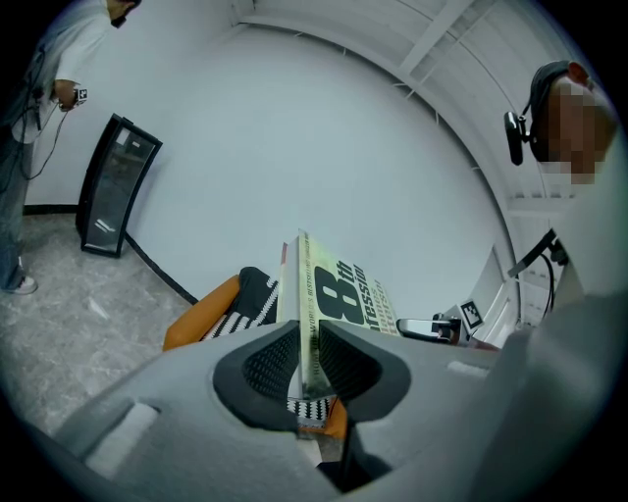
Input: Estimate depth: the book located at (324, 299).
A. 27 cm B. 52 cm C. 101 cm D. 14 cm
Output: D
Input: Estimate depth: the spot at pixel (323, 292).
A. 29 cm B. 14 cm
Output: B
Input: Estimate depth: the spot at pixel (225, 331).
A. 122 cm B. 69 cm
Output: B
Input: Estimate depth: the spot at pixel (375, 188).
A. 103 cm B. 63 cm C. 166 cm
Output: A
Input: Estimate depth: the spot at pixel (234, 234).
A. 184 cm B. 98 cm C. 346 cm D. 647 cm
Output: B
Input: Estimate depth: the spot at pixel (193, 289).
A. 99 cm B. 46 cm
Output: A
Input: Given 41 cm, is the spot at pixel (257, 130) nearer the camera than that?
A. No B. Yes
Output: A
Input: Guess how far the spot at pixel (355, 210) is from the lens.
A. 104 cm B. 153 cm C. 335 cm D. 226 cm
Output: A
